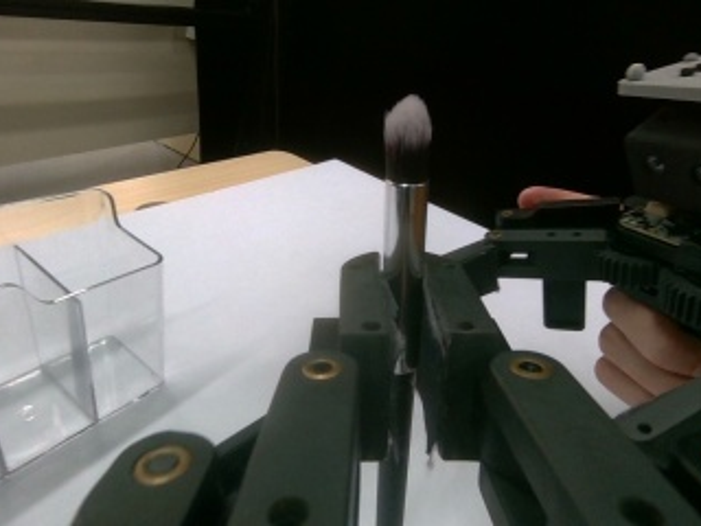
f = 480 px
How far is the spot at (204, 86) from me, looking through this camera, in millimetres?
1313 millimetres.
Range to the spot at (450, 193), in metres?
1.156 metres.
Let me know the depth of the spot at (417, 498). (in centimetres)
24.2 centimetres.
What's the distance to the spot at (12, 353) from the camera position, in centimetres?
18.7 centimetres.
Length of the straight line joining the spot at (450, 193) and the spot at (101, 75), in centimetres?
111.9 centimetres.
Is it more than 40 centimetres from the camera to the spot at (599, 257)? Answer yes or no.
No.
